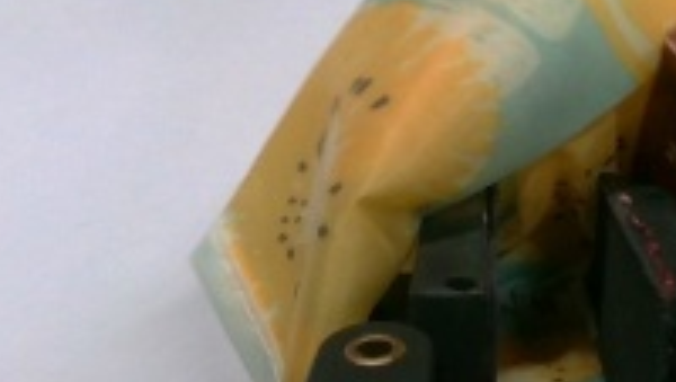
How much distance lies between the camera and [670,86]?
8.6 centimetres

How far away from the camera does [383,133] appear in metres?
0.09

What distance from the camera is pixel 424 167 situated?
0.09m

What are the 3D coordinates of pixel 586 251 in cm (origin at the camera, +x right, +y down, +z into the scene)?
(3.7, 0.9, 10.4)

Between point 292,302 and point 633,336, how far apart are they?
43 millimetres

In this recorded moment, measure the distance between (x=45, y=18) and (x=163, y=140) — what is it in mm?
47

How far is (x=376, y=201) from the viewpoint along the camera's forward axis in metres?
0.09

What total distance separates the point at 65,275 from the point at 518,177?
0.08 m

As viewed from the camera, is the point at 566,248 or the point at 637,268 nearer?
the point at 637,268

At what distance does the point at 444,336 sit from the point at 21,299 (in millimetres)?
86

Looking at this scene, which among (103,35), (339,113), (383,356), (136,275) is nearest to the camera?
(383,356)

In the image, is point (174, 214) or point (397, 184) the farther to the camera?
point (174, 214)

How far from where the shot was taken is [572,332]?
0.339ft

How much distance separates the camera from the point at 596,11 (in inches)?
3.42

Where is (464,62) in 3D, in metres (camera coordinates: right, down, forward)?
(0.015, -0.015, 0.085)

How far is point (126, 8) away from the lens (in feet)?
0.56

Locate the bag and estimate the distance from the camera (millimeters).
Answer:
(434,113), 85 millimeters

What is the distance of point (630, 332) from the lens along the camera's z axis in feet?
0.26
